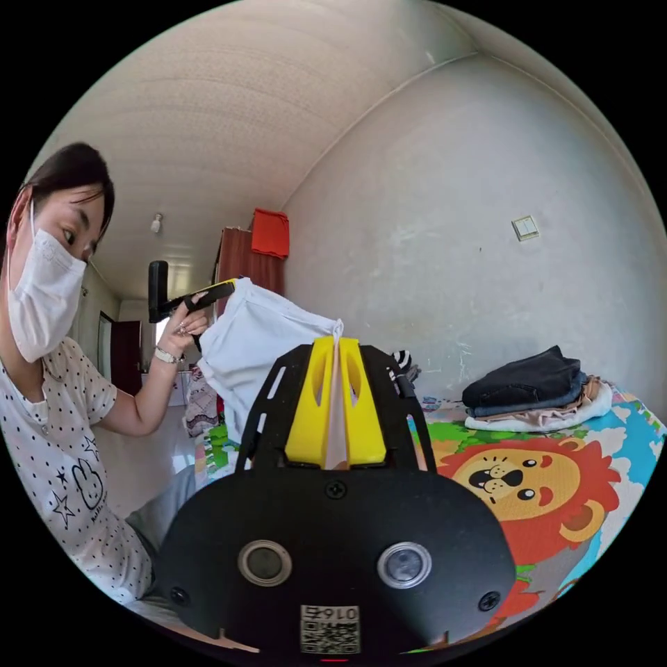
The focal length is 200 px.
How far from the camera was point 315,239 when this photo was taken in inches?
80.20

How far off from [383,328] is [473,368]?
67.4cm

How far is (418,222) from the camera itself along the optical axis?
1132mm

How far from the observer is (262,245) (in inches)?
91.96

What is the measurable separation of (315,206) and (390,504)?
2619mm

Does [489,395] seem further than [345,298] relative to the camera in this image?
No

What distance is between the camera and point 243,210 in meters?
2.75

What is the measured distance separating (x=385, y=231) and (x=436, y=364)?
104.0 cm

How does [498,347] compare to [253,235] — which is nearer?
[498,347]

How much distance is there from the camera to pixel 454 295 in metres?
1.01

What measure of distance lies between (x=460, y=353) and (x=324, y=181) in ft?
7.68

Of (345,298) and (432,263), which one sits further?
(345,298)

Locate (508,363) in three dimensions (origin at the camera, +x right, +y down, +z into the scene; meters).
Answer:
(0.849, 0.123, 0.723)

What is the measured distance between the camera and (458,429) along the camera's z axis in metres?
0.62

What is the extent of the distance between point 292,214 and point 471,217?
2.41m

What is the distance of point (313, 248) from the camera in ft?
6.76

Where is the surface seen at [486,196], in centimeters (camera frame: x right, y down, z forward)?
(85.3, -79.6, 71.7)

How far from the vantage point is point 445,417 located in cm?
78.2

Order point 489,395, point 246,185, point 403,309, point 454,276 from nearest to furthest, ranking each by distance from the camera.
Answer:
point 489,395
point 454,276
point 403,309
point 246,185

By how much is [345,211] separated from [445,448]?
1.97 metres

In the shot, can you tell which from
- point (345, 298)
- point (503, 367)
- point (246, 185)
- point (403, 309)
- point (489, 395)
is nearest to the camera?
point (489, 395)

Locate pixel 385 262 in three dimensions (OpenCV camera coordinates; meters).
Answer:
(0.377, -0.568, 1.370)

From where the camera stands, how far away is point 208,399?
3.388ft
